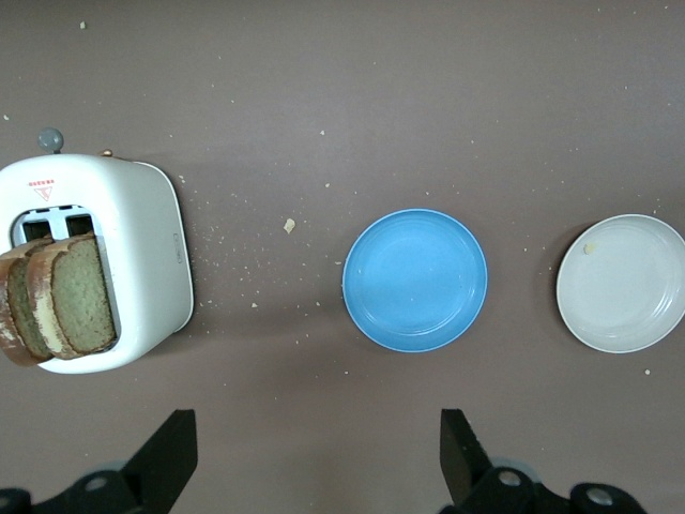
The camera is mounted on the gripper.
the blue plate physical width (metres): 0.20
